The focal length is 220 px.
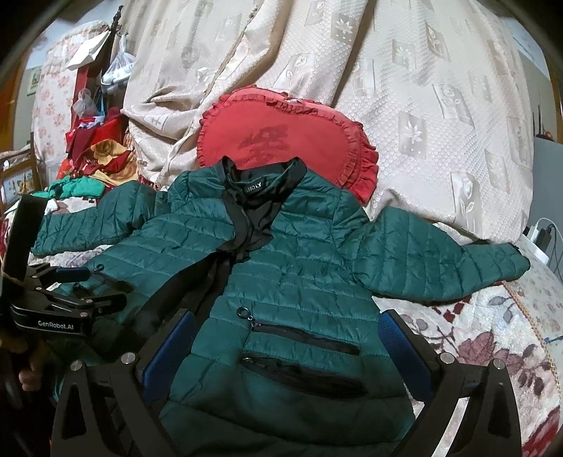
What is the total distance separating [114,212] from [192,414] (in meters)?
0.430

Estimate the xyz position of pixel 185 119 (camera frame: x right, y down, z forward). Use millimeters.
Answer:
(-296, -389, 522)

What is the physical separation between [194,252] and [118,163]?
0.656 meters

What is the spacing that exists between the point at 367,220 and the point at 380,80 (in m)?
0.435

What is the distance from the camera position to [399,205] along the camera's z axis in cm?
41.9

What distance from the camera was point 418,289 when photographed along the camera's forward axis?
30.7 centimetres

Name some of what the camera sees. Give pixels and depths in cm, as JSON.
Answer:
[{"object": "frilled red heart cushion", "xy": [281, 140], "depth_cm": 41.4}]

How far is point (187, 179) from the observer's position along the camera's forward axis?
44.8 centimetres

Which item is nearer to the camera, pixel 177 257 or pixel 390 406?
pixel 390 406

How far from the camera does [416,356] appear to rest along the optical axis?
0.224 ft

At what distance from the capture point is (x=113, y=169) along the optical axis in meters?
0.598

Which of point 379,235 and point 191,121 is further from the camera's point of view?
point 191,121

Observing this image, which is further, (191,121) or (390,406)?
(191,121)

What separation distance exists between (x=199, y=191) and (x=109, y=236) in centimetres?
22.3

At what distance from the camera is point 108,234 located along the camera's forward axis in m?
0.337

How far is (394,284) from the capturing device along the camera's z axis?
313 millimetres

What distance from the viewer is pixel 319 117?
1.308 ft

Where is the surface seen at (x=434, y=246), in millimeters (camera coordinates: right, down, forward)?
(290, -4, 345)
